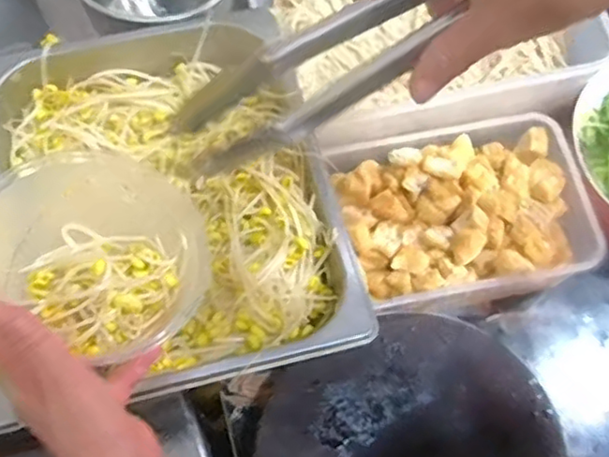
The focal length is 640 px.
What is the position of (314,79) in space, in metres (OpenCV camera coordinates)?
(0.009, -0.145, 0.659)

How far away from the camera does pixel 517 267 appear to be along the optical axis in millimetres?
530

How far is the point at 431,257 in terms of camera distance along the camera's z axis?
0.540 meters

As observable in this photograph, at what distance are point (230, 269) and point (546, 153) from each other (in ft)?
0.989

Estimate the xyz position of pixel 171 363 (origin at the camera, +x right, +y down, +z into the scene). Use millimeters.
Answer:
(-99, 101, 465)

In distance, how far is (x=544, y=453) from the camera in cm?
51.7

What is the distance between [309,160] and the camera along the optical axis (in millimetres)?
519

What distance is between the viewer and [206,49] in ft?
1.943

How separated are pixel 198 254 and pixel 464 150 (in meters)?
0.287

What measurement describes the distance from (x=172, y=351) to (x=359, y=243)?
0.598 feet

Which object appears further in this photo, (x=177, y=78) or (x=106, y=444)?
(x=177, y=78)

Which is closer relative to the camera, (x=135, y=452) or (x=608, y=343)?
(x=135, y=452)

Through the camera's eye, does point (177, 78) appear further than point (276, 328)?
Yes

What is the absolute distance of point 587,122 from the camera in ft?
2.165

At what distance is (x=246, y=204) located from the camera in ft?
1.705

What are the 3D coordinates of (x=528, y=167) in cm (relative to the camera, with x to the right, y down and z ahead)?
(19.3, -5.1, 58.0)

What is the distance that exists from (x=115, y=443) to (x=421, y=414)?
279 mm

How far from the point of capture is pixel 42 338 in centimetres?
33.0

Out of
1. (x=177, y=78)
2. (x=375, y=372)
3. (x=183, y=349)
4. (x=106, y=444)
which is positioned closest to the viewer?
(x=106, y=444)

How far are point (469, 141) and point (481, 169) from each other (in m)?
0.034

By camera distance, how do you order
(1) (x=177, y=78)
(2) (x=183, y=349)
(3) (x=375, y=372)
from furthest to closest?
(1) (x=177, y=78) > (3) (x=375, y=372) > (2) (x=183, y=349)

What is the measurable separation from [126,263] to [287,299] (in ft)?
0.415

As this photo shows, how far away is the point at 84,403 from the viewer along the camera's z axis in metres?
0.330
